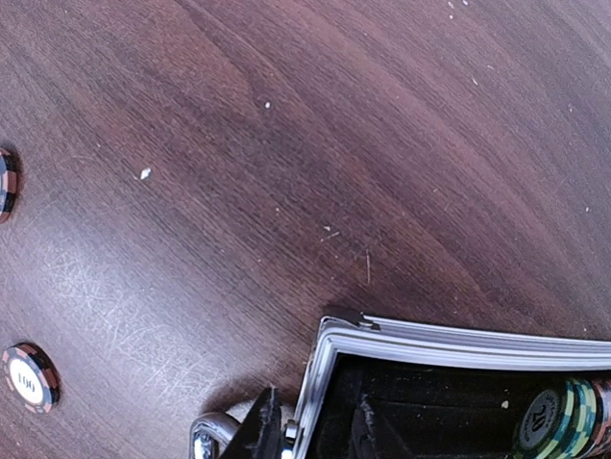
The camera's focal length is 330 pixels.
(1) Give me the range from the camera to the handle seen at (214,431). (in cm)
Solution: 10.4 cm
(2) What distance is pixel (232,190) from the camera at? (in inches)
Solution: 4.5 in
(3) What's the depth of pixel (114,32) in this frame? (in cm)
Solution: 11.0 cm
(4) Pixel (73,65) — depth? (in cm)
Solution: 11.1 cm
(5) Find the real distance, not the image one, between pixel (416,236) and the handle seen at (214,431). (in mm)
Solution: 106 mm
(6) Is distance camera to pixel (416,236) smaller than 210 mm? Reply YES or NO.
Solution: YES
